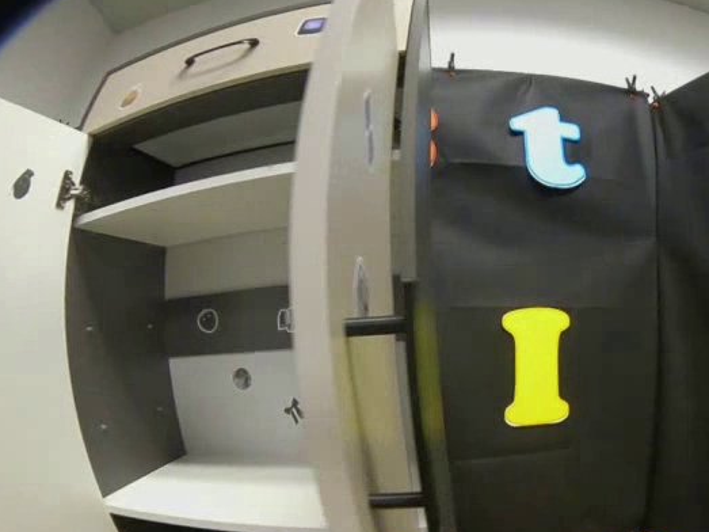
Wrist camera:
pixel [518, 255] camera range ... 98.8 centimeters
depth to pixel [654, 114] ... 100.8 centimeters
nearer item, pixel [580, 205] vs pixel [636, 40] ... Pixel [580, 205]
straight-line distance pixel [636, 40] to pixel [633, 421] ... 154.4 centimeters
